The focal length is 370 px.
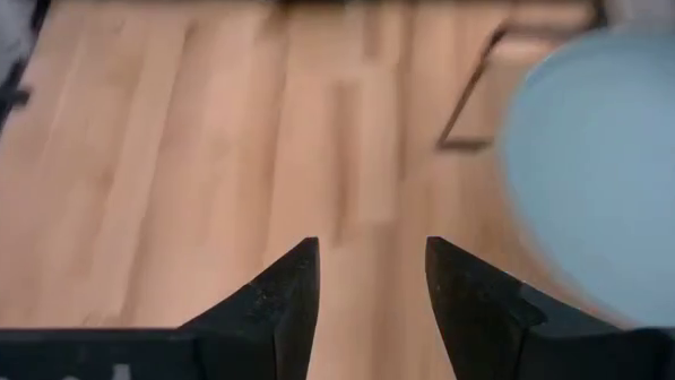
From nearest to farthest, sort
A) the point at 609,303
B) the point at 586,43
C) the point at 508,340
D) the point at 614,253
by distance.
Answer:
1. the point at 508,340
2. the point at 609,303
3. the point at 614,253
4. the point at 586,43

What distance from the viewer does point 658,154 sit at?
0.233 m

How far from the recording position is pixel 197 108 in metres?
0.449

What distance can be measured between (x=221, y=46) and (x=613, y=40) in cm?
42.2

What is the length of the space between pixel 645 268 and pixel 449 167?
0.222 m

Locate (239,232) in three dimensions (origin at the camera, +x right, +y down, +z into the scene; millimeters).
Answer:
(-105, 45, 395)

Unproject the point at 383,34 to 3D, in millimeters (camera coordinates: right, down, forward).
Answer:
(61, -204, 477)

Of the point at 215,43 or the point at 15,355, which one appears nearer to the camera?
the point at 15,355

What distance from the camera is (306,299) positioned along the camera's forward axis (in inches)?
3.32

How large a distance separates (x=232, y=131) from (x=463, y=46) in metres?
0.310

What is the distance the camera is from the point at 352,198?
404 millimetres

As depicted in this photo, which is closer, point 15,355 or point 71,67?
point 15,355

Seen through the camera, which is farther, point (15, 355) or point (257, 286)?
point (257, 286)

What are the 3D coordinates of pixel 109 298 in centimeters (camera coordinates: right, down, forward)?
(-23.4, 11.1, 37.7)

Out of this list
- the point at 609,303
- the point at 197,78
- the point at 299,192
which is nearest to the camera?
the point at 609,303

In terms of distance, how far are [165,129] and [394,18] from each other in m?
0.325

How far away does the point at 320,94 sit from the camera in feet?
1.476

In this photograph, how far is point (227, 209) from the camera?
0.404m

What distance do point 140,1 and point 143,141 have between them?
224mm

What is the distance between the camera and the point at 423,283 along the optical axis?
14.64 inches

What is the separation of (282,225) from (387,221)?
0.113 metres

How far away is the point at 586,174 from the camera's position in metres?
0.230

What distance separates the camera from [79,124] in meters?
0.446
